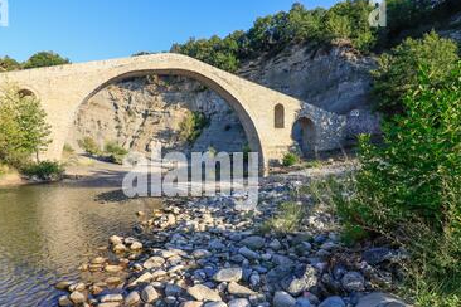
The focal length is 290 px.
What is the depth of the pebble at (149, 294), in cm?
308.6
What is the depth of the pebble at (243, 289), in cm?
299.6
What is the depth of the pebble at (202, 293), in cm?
295.3
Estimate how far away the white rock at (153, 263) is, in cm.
396.9
